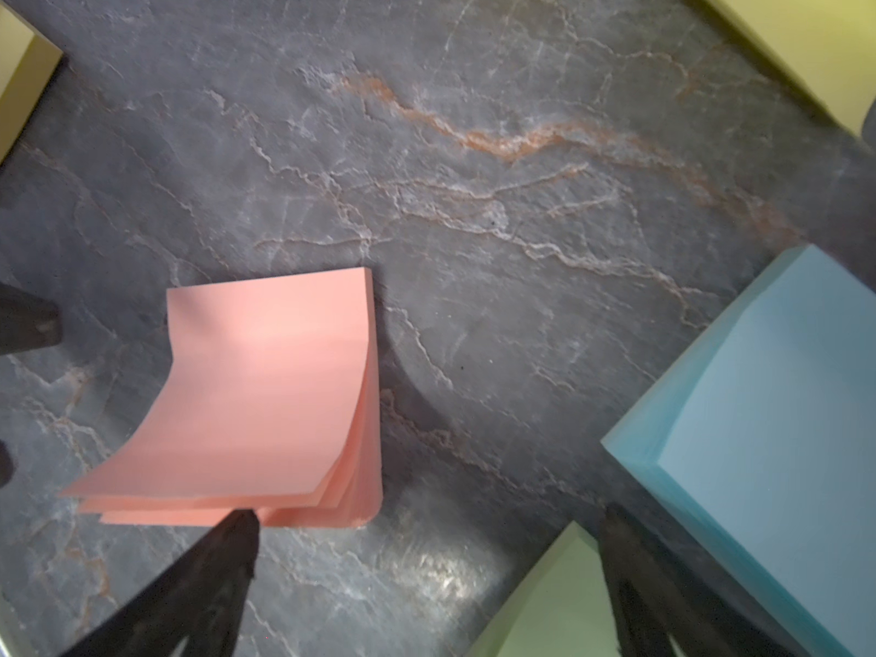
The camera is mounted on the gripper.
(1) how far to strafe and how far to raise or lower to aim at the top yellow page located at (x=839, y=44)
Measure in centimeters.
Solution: right by 12.1cm, up by 10.7cm
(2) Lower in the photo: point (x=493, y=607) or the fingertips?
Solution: point (x=493, y=607)
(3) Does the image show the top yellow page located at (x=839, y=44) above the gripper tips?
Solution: yes
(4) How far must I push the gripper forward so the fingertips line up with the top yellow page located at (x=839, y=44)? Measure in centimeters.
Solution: approx. 6.8cm
